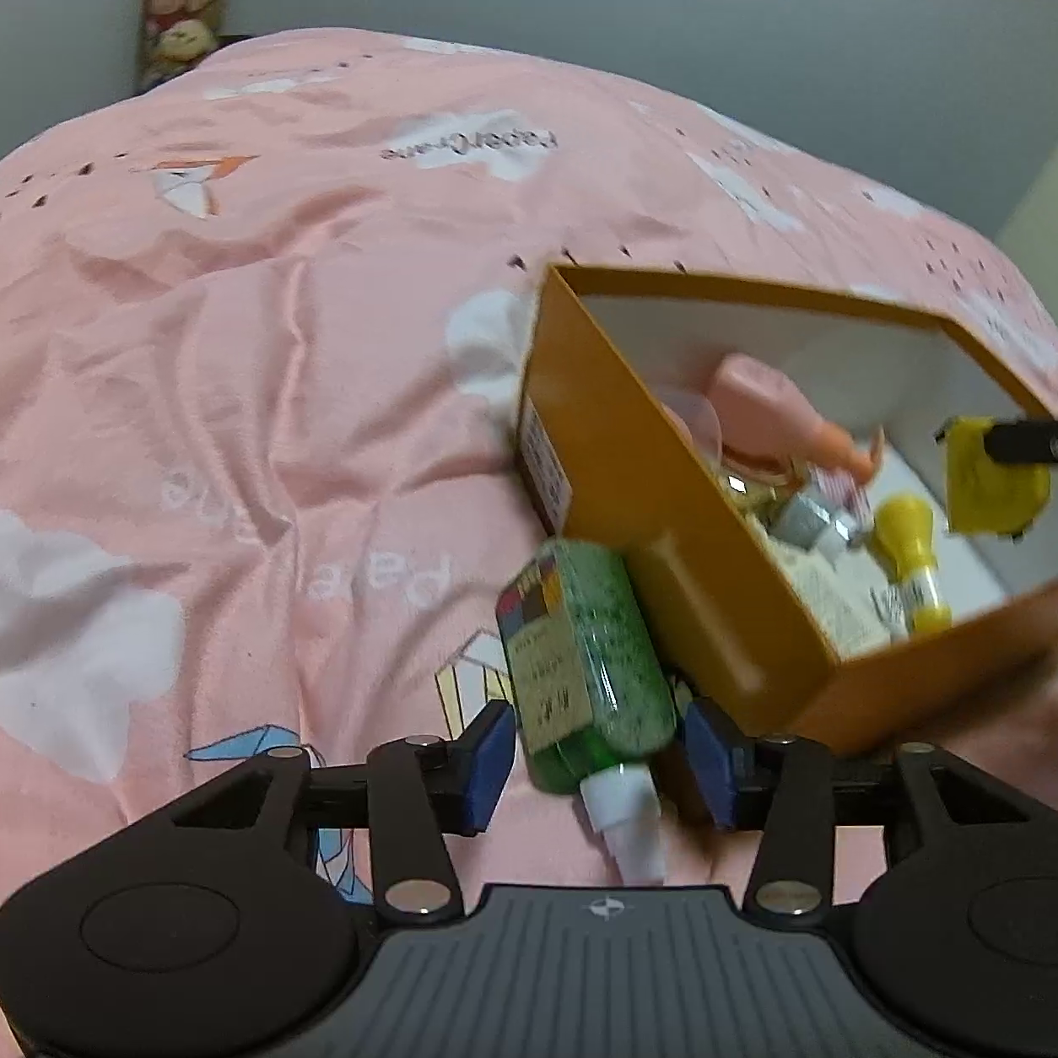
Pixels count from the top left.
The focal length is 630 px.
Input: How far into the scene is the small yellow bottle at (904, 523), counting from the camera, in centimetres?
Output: About 33.7 cm.
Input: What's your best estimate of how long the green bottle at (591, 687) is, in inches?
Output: About 2.9 in.
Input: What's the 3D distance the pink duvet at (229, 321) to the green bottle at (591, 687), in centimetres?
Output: About 24.9 cm.
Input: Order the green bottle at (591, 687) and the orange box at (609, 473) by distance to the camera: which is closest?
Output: The green bottle.
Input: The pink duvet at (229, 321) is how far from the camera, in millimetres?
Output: About 254 mm.
